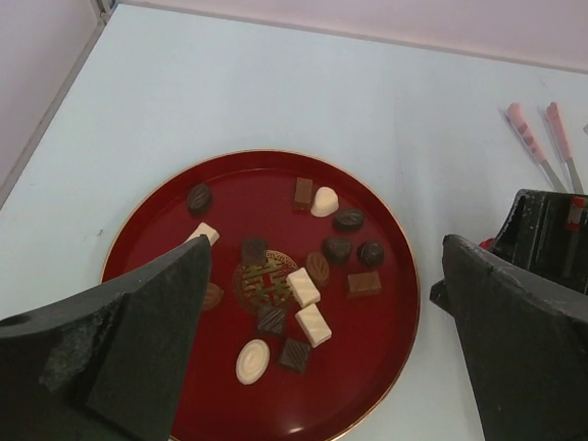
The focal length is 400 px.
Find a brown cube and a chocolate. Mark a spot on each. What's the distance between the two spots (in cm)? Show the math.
Brown cube: at (365, 283), depth ≈ 39.7 cm
Chocolate: at (337, 247), depth ≈ 41.3 cm
Gap in the image plane ≈ 4.4 cm
Depth gap = 41.3 − 39.7 = 1.6 cm
Distance = √(gap in the image plane² + depth gap²) = √(4.4² + 1.6²) = 4.7 cm
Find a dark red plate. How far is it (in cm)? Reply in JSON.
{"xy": [319, 404], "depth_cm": 34.8}
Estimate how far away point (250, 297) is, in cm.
38.9
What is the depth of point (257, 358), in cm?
34.9
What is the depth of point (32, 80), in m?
0.485
